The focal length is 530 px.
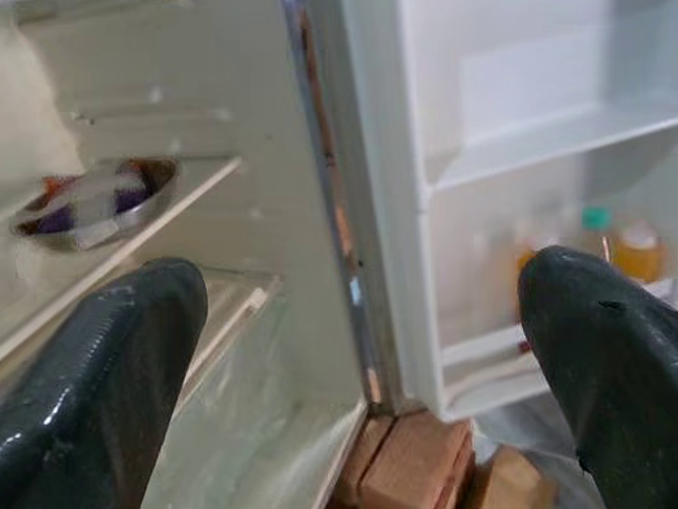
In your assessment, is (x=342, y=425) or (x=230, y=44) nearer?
(x=230, y=44)

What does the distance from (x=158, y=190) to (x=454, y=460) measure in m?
0.599

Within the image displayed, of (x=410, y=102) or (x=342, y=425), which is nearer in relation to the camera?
(x=410, y=102)

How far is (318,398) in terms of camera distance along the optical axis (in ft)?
2.640

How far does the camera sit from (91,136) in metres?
0.660

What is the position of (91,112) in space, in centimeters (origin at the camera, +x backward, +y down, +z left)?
(-63.9, -17.3, 30.0)

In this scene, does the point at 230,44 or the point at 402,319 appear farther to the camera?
the point at 402,319

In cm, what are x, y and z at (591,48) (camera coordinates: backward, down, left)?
(-55.9, -21.6, -26.5)

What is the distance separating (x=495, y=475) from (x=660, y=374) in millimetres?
888

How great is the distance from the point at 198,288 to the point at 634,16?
0.613 metres

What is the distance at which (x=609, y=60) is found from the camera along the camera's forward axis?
56.9 centimetres

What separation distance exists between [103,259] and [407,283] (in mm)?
316

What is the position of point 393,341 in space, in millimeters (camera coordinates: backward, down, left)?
(-708, 116, -73)

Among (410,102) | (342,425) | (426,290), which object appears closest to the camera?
(410,102)

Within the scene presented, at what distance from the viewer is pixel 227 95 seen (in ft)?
1.844

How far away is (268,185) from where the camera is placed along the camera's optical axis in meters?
0.614

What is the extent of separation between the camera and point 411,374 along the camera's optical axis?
0.714m

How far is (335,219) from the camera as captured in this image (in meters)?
0.616

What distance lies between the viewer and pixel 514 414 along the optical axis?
101.4 centimetres

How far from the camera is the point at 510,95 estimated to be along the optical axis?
56.4 cm

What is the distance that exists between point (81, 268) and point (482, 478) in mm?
712

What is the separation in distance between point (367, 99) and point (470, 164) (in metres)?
0.130

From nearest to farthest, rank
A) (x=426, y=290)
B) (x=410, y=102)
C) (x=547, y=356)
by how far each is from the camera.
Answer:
(x=547, y=356)
(x=410, y=102)
(x=426, y=290)
